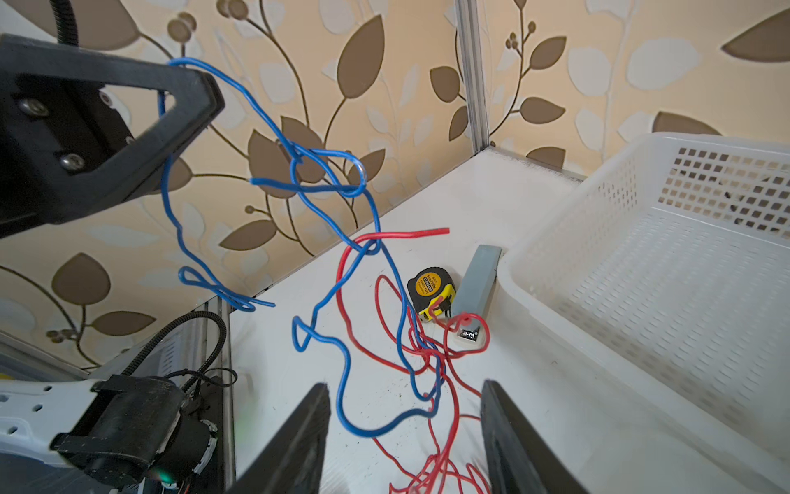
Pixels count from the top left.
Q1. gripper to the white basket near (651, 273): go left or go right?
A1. right

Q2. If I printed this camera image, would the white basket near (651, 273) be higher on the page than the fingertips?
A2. yep

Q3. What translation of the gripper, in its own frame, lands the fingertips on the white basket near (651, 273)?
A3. right by 32.9cm, down by 11.5cm, forward by 24.3cm

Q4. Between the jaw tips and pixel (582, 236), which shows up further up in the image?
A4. pixel (582, 236)

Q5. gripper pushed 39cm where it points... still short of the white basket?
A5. nope

